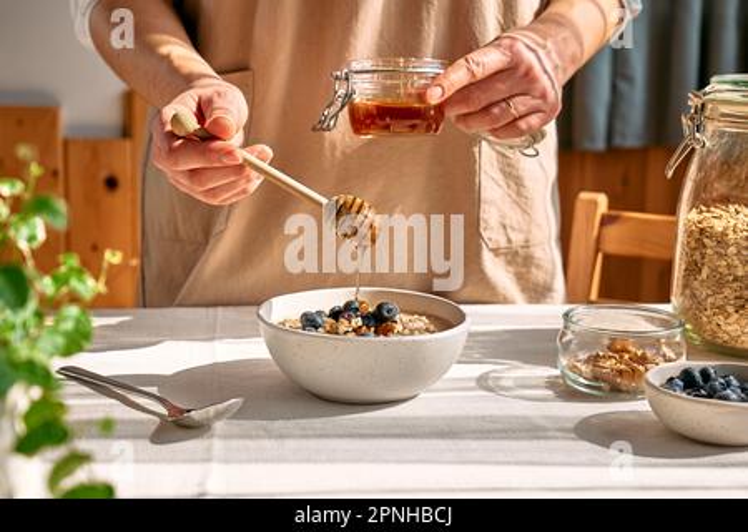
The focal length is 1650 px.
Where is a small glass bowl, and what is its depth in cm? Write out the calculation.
Position in the image: (617, 348)
Opposite edges: (559, 358), (684, 334)
Size in pixels = √((684 - 559)² + (358 - 334)²) = 127 px
Actual size ≈ 8.8 cm
Distance from the camera = focal length · actual size / size in pixels = 1650 · 8.8 / 127 = 114.3 cm
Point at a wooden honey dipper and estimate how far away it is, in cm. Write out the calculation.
Position in the image: (333, 208)
Opposite edges: (172, 117), (376, 233)
Size in pixels = √((376 - 172)² + (233 - 117)²) = 235 px
Actual size ≈ 17.0 cm
Distance from the camera = focal length · actual size / size in pixels = 1650 · 17.0 / 235 = 119.4 cm
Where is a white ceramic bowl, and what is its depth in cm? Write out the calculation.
Position in the image: (363, 353)
Opposite edges: (265, 341), (461, 351)
Size in pixels = √((461 - 265)² + (351 - 341)²) = 196 px
Actual size ≈ 13.0 cm
Distance from the camera = focal length · actual size / size in pixels = 1650 · 13.0 / 196 = 109.4 cm
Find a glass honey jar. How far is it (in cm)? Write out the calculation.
Position in the image: (398, 102)
Opposite edges: (334, 87), (544, 137)
Size in pixels = √((544 - 334)² + (137 - 87)²) = 216 px
Actual size ≈ 16.6 cm
Distance from the camera = focal length · actual size / size in pixels = 1650 · 16.6 / 216 = 126.8 cm
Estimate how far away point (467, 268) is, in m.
1.469
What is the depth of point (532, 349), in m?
1.258
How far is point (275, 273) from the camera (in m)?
1.459
